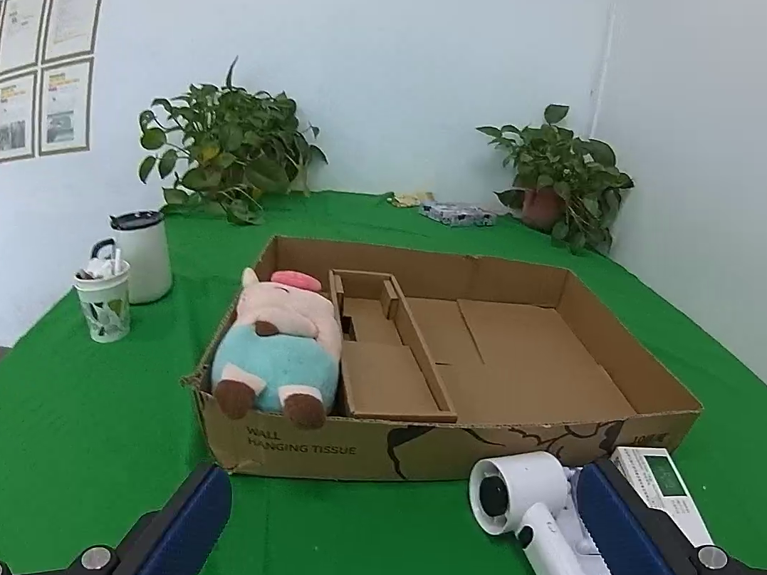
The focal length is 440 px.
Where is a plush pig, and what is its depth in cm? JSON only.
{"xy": [276, 360], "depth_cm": 31.8}
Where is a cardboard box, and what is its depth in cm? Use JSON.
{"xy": [470, 360], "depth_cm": 53.6}
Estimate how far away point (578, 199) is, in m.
1.13
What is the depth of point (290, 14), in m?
1.00
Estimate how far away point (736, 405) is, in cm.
54.3
